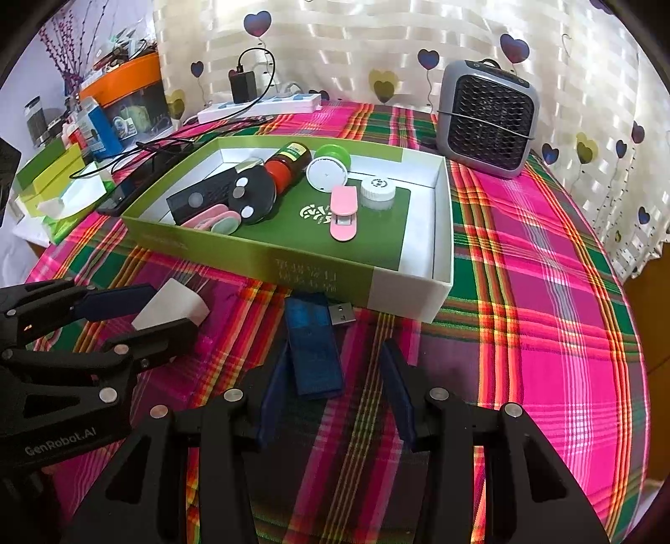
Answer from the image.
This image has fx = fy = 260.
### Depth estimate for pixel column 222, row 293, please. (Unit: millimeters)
That's 149 mm.

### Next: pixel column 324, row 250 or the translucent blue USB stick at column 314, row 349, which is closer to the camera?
Should be the translucent blue USB stick at column 314, row 349.

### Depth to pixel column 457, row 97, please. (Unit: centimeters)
Close to 19.6 cm.

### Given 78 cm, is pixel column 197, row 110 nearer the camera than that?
Yes

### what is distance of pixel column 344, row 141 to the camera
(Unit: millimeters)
Roughly 206 mm.

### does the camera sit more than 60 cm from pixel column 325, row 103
No

